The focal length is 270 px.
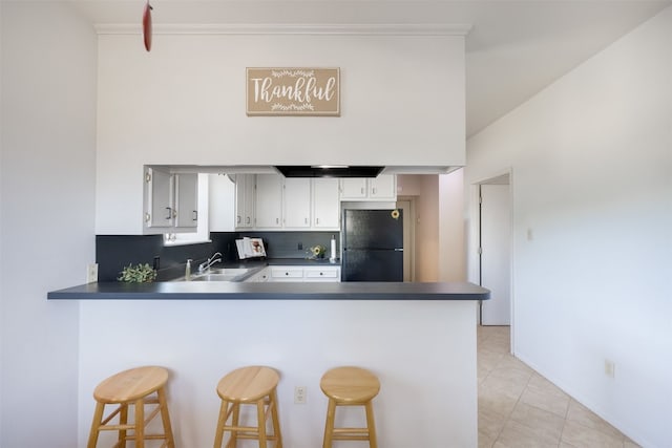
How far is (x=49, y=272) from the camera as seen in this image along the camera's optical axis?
4.59 feet

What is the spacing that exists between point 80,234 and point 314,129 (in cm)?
150

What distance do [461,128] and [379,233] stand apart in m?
1.85

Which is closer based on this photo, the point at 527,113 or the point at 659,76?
the point at 659,76

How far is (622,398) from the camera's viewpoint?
1.82 m

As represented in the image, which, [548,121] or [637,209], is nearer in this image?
[637,209]

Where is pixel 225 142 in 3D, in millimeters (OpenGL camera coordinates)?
(-675, 499, -1643)

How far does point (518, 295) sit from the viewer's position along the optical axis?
2.88m

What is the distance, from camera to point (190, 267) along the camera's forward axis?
2648 millimetres

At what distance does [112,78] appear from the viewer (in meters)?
1.64

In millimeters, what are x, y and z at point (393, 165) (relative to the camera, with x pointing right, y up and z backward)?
(351, 361, -1656)

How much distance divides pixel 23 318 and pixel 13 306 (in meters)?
0.08

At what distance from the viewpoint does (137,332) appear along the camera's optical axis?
5.09 ft

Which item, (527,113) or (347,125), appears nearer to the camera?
(347,125)

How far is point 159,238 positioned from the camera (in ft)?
7.31

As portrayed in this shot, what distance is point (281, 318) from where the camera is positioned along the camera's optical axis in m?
1.55

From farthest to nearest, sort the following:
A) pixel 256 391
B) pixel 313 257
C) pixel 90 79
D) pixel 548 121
pixel 313 257 → pixel 548 121 → pixel 90 79 → pixel 256 391

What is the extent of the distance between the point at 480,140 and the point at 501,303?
2.30 metres

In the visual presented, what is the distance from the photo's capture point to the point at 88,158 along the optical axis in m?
1.60

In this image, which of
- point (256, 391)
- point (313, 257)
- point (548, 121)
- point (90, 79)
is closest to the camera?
point (256, 391)

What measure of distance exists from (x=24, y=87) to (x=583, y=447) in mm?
3696

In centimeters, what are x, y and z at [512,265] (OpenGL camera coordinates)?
(194, -46, -296)

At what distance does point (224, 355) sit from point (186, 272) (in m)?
1.23
